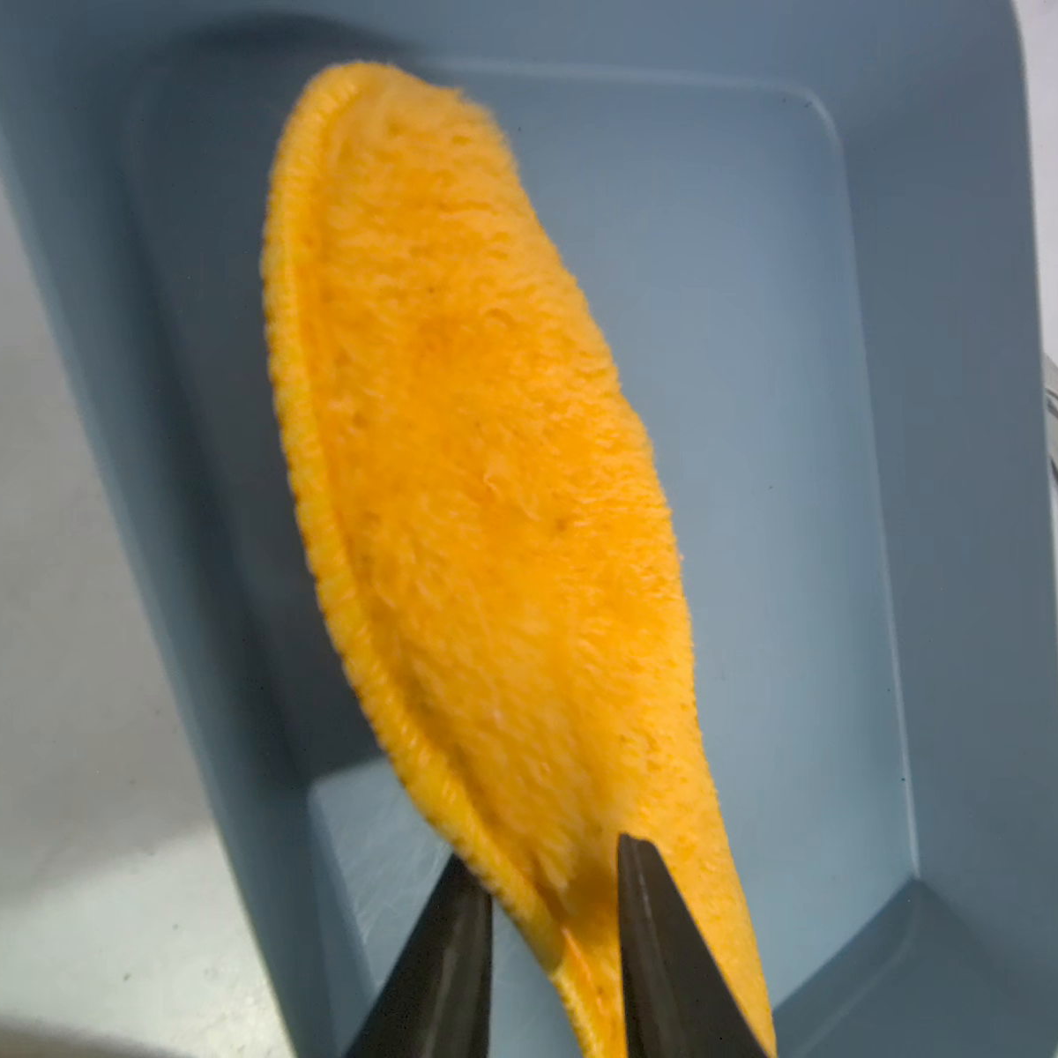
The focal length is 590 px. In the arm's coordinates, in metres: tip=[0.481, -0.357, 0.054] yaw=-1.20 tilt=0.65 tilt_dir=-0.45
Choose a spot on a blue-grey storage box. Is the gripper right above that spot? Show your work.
Blue-grey storage box: at (771, 160)
Going straight down, the gripper lands at: (533, 865)
Offset right in the picture ≈ 0.081 m
Offset up in the picture ≈ 0.134 m
Picture right, in the arm's axes = (cos(yaw), sin(yaw)) = (cos(-1.20), sin(-1.20)) = (0.362, -0.932)
Picture up, in the arm's axes = (-sin(yaw), cos(yaw)) = (0.932, 0.362)
Move = offset right × picture right + offset up × picture up = 0.081 × (0.362, -0.932) + 0.134 × (0.932, 0.362) = (0.154, -0.027) m
New position = tip + move = (0.481, -0.357) + (0.154, -0.027) = (0.635, -0.384) m
Length of the move = √(0.154² + (-0.027)²) = 0.156 m
Lined up (within 0.02 m)? 0.156 ≥ 0.02, so no
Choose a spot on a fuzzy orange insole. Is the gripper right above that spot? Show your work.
Fuzzy orange insole: at (484, 512)
Going straight down, the gripper lands at: (533, 865)
Offset right in the picture ≈ -0.005 m
Offset up in the picture ≈ 0.053 m
Picture right, in the arm's axes = (cos(yaw), sin(yaw)) = (cos(-1.20), sin(-1.20)) = (0.362, -0.932)
Picture up, in the arm's axes = (-sin(yaw), cos(yaw)) = (0.932, 0.362)
Move = offset right × picture right + offset up × picture up = -0.005 × (0.362, -0.932) + 0.053 × (0.932, 0.362) = (0.048, 0.024) m
New position = tip + move = (0.481, -0.357) + (0.048, 0.024) = (0.529, -0.333) m
Length of the move = √(0.048² + 0.024²) = 0.054 m
Lined up (within 0.02 m)? 0.054 ≥ 0.02, so no
